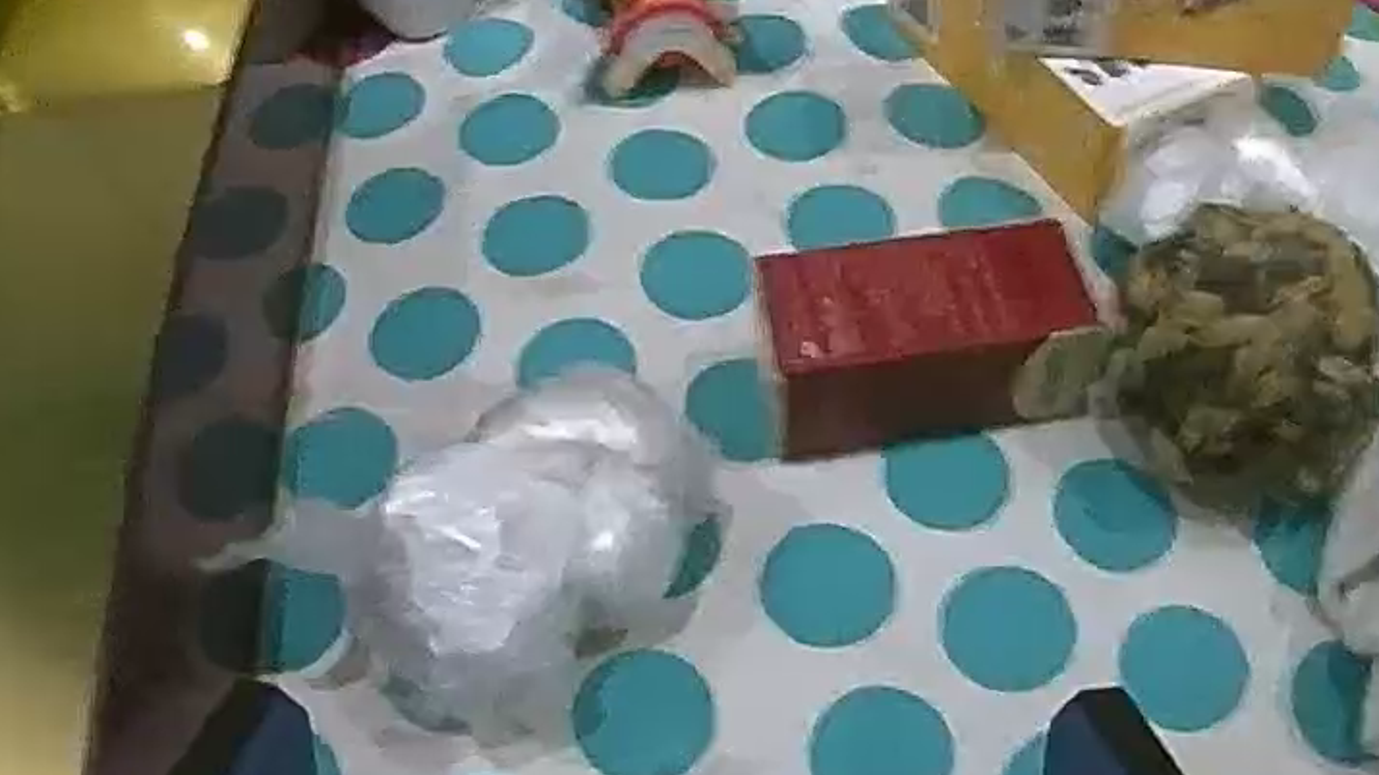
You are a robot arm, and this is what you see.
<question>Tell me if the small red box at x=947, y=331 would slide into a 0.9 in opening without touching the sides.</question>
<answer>No</answer>
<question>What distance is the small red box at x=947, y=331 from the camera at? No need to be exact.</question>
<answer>Somewhere near 20 cm.</answer>
